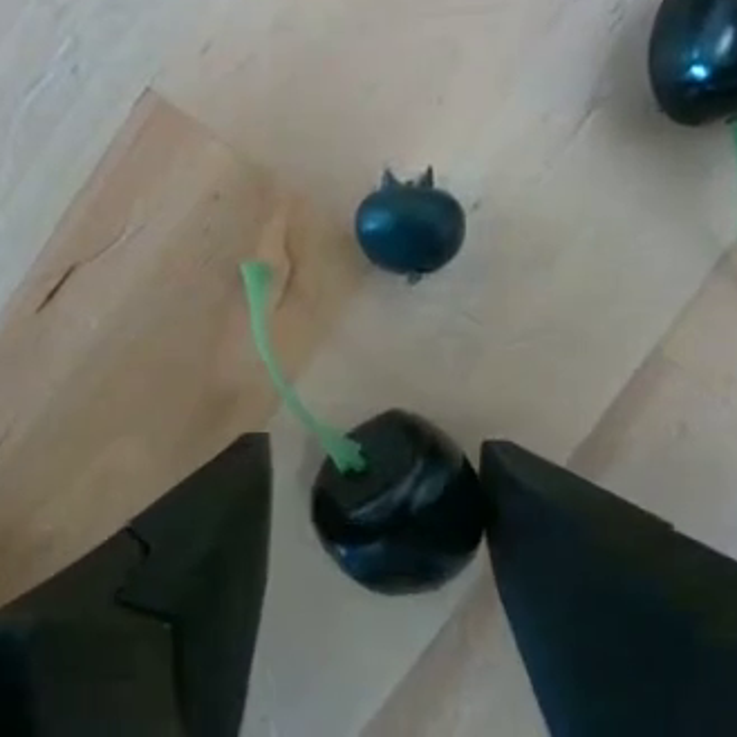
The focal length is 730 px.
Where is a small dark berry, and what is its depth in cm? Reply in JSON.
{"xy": [411, 227], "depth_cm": 9.8}
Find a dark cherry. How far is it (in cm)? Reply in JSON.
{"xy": [395, 516], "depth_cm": 9.3}
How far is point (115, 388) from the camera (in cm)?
11.1
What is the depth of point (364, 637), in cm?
11.9
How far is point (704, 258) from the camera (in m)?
0.112
